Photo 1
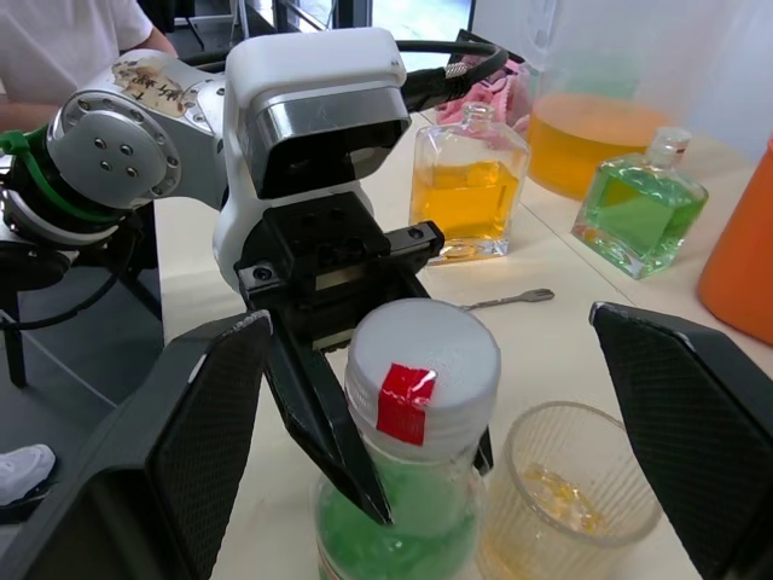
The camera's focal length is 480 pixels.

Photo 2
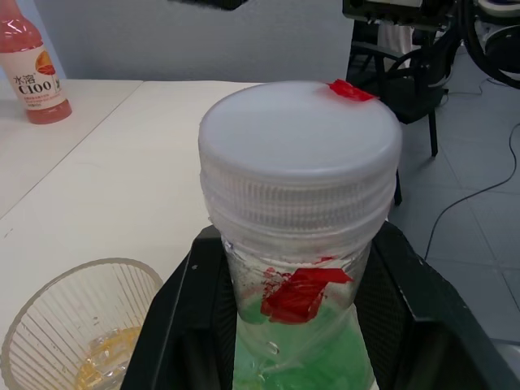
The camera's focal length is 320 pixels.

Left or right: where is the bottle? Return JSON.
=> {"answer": "left"}
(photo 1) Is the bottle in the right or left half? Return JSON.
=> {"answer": "right"}
